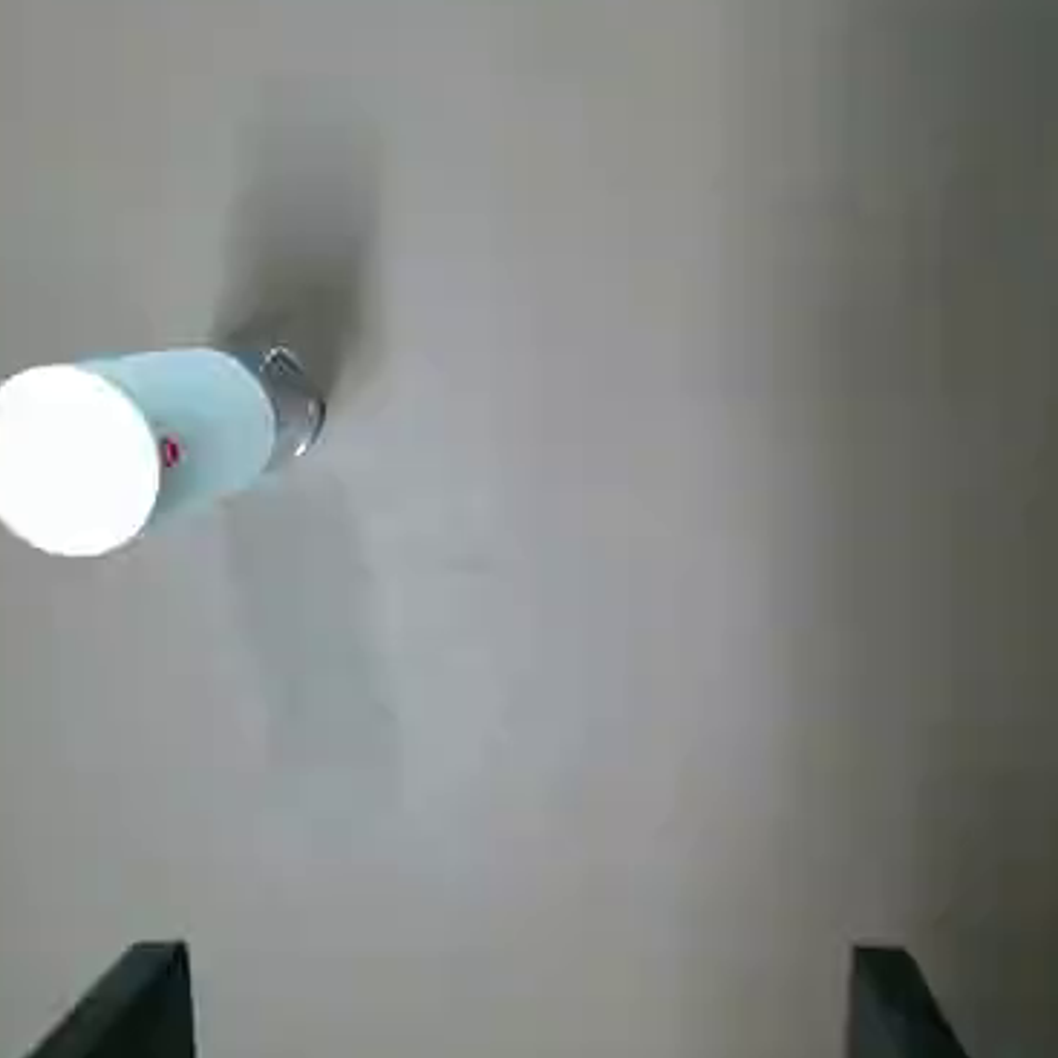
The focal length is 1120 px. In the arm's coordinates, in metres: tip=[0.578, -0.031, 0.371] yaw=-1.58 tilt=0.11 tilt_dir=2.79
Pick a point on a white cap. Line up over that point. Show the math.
White cap: at (67, 451)
Spot straight below the gripper: (612, 525)
Error right in the picture: about -0.161 m
Error up in the picture: about 0.053 m
Picture right, in the arm's axes = (cos(yaw), sin(yaw)) = (cos(-1.58), sin(-1.58)) = (-0.009, -1.000)
Picture up, in the arm's axes = (-sin(yaw), cos(yaw)) = (1.000, -0.009)
Move = error right * picture right + error up * picture up = -0.161 * (-0.009, -1.000) + 0.053 * (1.000, -0.009) = (0.054, 0.161) m
Goal = tip + move = (0.578, -0.031) + (0.054, 0.161) = (0.632, 0.130) m
Length of the move = sqrt(0.054^2 + 0.161^2) = 0.170 m
Lined up before the move (within 0.02 m)? 0.170 >= 0.02, so no
